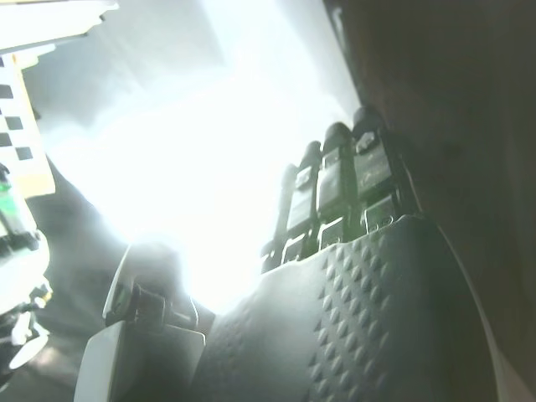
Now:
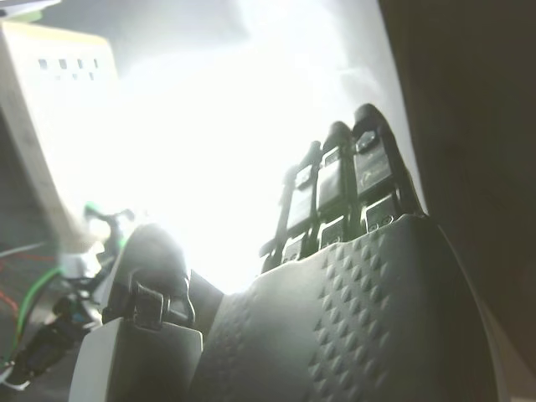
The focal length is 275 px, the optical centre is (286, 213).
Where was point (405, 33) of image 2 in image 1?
[362, 67]
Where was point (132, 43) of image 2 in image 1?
[123, 78]
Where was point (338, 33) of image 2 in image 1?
[306, 67]
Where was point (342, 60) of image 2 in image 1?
[311, 90]
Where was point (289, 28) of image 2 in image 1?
[264, 63]
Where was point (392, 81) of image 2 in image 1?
[355, 107]
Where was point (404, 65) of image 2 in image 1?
[363, 93]
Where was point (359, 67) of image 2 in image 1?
[326, 95]
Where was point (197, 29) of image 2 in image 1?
[182, 65]
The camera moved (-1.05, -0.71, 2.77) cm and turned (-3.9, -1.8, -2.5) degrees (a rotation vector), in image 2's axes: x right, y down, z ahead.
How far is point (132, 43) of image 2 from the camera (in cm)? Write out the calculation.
Match in image 1: (123, 78)
Lens distortion: small
Without the rotation = (123, 78) rotated by (3.9, 1.8, 2.5) degrees = (135, 50)
Disparity in y = 50 - 43 = 7 px, too small to triangulate
Estimated depth ~ 38.0 cm
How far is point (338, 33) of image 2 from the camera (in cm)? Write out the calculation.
Match in image 1: (306, 67)
Lens distortion: small
Without the rotation = (306, 67) rotated by (3.9, 1.8, 2.5) degrees = (323, 43)
Disparity in x = 323 - 338 = -15 px
Pixels from centre = 323 - 286 = 37 px
Depth = (focal length * move right - pixels from centre * move ahead) / disparity = (275 * (-1.05) - 37 * 2.77) / (-15) = (-288.75 - 102.49) / (-15) = -391.24 / (-15) = 26.1 cm
